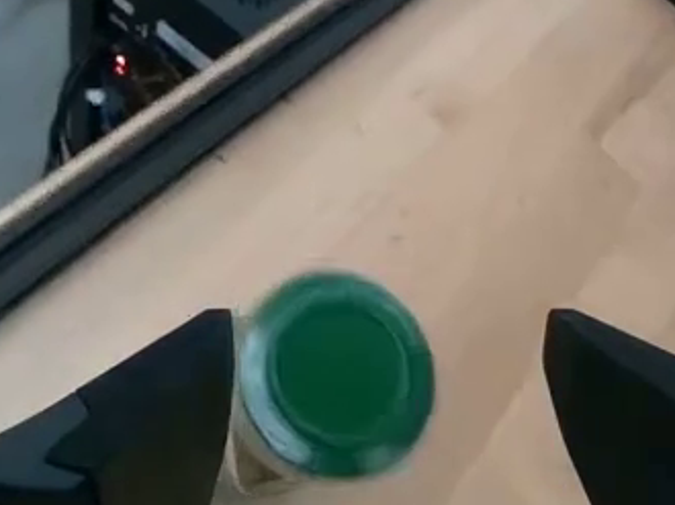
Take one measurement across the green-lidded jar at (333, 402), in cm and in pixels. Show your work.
Real size ≈ 4.3 cm
Edges: (333, 272), (333, 479)
Apparent size = 479 - 272 = 207 px
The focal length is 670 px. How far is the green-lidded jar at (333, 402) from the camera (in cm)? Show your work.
Depth = focal length × real size / apparent size = 670 × 4.3 / 207 = 13.9 cm
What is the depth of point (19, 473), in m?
0.058
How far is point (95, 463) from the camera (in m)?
0.061
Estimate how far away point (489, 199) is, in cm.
31.0
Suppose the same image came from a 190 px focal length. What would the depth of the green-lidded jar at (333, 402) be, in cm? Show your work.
Depth = focal length × real size / apparent size = 190 × 4.3 / 207 = 3.9 cm
